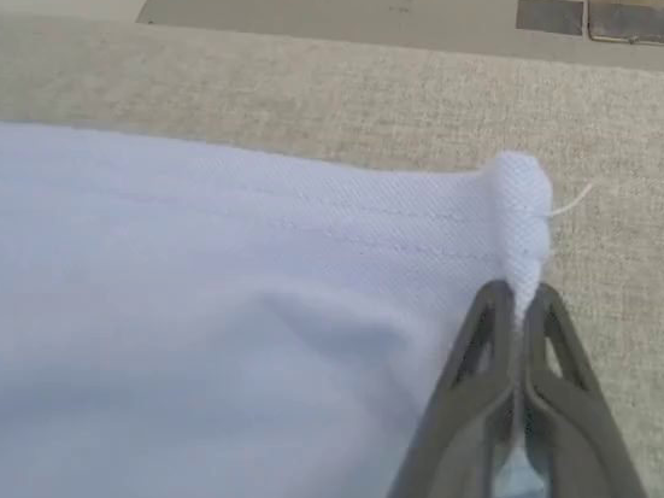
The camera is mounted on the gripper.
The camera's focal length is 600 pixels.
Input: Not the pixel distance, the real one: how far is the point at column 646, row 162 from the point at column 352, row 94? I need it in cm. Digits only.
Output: 7.1
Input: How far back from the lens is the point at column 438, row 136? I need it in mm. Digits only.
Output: 133
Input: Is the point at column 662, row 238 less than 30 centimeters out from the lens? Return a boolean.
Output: true
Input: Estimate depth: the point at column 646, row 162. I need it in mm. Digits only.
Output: 122
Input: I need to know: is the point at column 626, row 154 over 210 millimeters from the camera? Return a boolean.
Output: false
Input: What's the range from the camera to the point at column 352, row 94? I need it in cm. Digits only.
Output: 14.7
